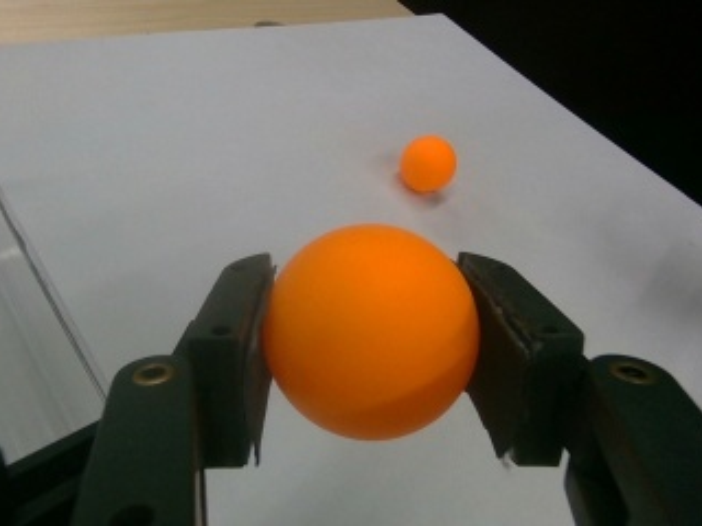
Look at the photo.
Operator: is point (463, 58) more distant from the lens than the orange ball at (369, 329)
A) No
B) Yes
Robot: B) Yes
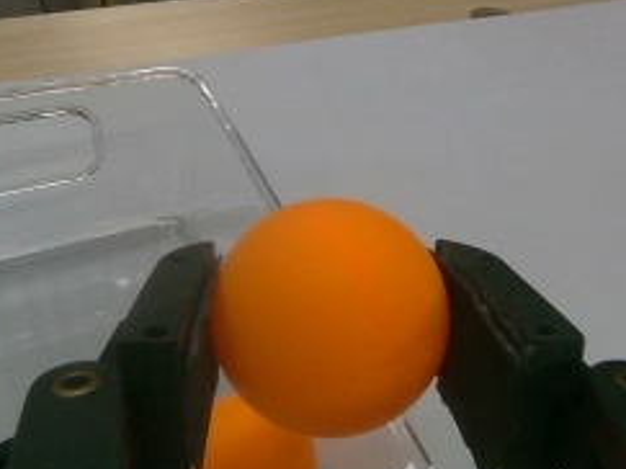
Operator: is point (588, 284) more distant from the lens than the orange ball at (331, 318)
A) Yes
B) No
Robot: A) Yes
